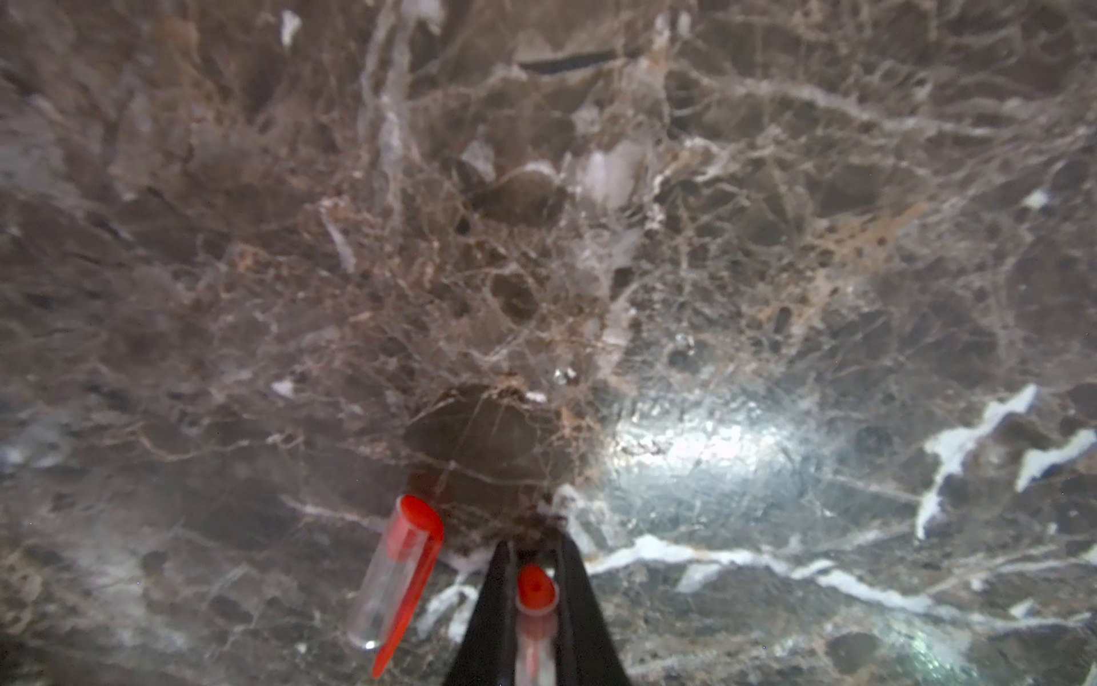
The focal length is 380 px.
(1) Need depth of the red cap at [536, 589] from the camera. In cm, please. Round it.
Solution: ~10 cm
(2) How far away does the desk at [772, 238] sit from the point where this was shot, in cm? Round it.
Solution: ~8 cm
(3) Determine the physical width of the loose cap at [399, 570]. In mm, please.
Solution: ~14 mm
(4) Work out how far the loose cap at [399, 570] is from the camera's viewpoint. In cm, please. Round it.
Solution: ~9 cm
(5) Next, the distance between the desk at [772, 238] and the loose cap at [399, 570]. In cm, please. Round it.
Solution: ~11 cm
